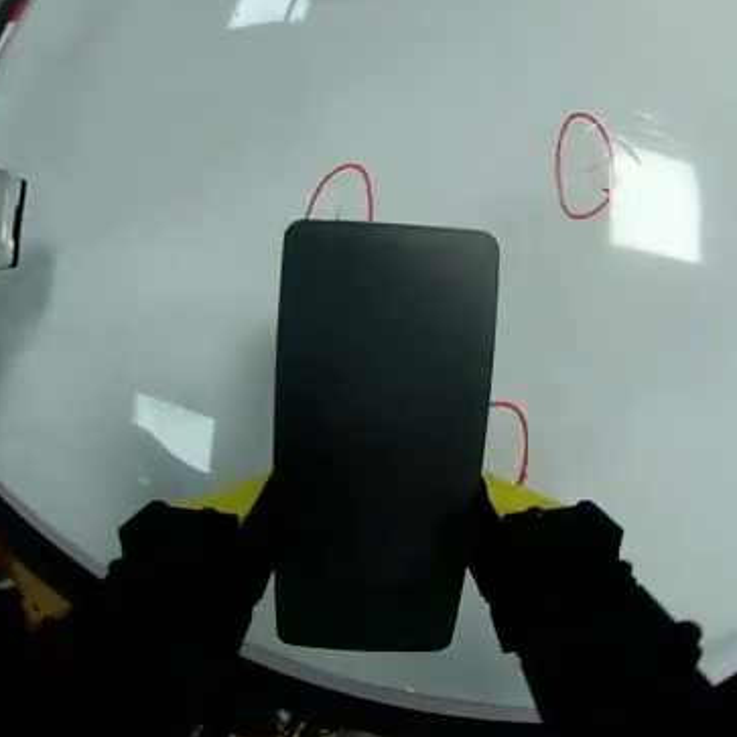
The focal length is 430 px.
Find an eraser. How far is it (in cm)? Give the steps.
Position in the image: (386, 431)
Opposite edges: (275, 429), (483, 447)
Size in the image = √((483 − 275)² + (447 − 429)²) = 209 px
Actual size ≈ 4.6 cm
Distance = focal length × actual size / size in the image = 430 × 4.6 / 209 = 9.5 cm
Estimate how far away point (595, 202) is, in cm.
15.9
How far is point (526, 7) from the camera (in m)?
0.17
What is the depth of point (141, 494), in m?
0.20
